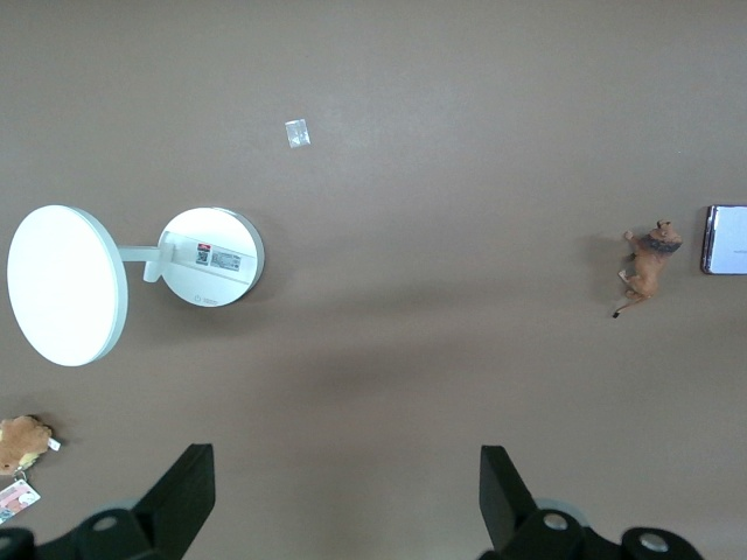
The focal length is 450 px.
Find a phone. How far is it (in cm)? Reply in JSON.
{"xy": [726, 240], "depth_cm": 56.9}
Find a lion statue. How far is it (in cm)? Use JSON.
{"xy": [646, 265], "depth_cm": 55.0}
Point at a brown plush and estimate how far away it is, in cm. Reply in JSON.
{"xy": [23, 440], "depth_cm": 56.1}
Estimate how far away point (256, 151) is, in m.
0.539
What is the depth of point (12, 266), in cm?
33.6
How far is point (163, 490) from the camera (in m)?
0.120
